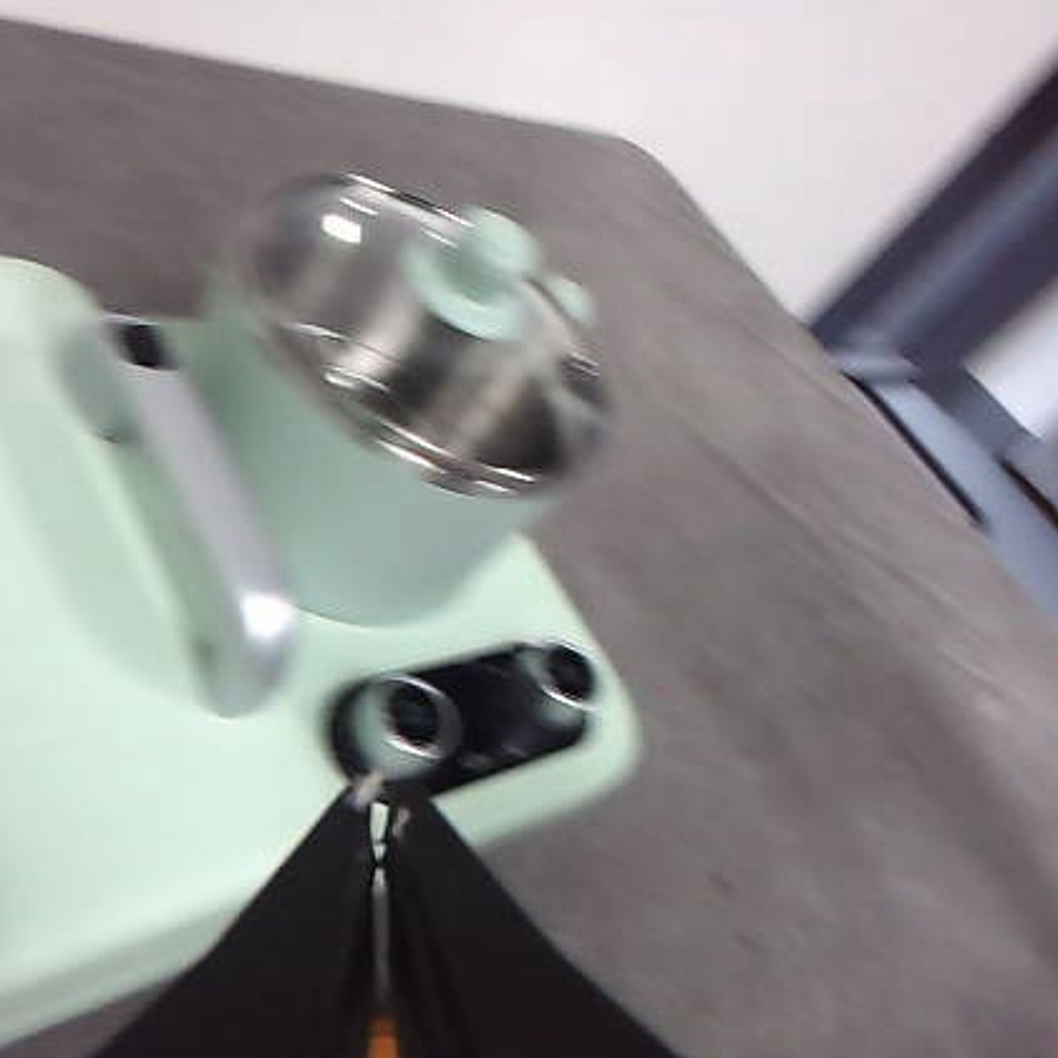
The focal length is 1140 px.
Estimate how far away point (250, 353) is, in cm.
38.2
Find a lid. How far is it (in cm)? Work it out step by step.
Position in the image: (414, 316)
Edge pixels: (255, 212), (600, 434)
Size in pixels = sqrt((600 - 255)^2 + (434 - 212)^2) = 410 px
True size ≈ 15.2 cm
Distance = focal length * true size / size in pixels = 1140 * 15.2 / 410 = 42.3 cm
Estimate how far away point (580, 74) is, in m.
0.99
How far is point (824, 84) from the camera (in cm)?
116.7
